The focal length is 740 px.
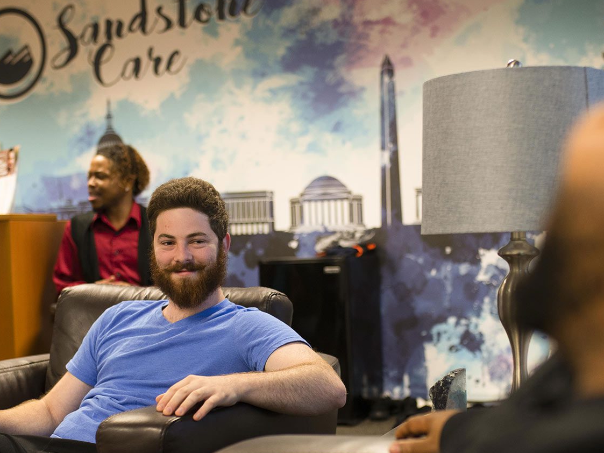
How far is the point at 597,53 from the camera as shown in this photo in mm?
4174

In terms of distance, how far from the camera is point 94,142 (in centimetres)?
537

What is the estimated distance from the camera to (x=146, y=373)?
199 cm

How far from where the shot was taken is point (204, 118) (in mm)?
5074

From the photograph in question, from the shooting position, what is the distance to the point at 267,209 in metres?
4.92

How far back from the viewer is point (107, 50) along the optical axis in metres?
5.38

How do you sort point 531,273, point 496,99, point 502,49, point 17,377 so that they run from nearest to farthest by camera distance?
point 531,273, point 496,99, point 17,377, point 502,49

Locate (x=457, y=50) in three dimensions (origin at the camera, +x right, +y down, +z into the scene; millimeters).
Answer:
(945, -1067, 4468)

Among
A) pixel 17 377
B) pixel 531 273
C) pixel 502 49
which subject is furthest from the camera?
pixel 502 49

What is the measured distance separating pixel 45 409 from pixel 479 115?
1428 mm

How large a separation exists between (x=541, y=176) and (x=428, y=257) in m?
2.93

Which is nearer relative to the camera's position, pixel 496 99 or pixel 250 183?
pixel 496 99

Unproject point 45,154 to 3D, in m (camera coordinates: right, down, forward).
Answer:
(-1.90, -0.54, 5.52)

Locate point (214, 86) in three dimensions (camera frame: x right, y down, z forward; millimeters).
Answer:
(-599, -958, 5061)

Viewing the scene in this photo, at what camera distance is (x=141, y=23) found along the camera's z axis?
530 centimetres

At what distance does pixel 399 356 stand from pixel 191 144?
6.56 ft

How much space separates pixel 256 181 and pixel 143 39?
1.36 metres

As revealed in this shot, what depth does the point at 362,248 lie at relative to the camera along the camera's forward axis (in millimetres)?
4496

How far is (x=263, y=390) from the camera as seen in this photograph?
1628mm

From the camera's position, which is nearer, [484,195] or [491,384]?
[484,195]

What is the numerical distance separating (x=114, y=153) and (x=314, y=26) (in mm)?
1569

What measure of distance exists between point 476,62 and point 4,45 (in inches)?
142

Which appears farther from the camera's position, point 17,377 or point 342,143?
point 342,143
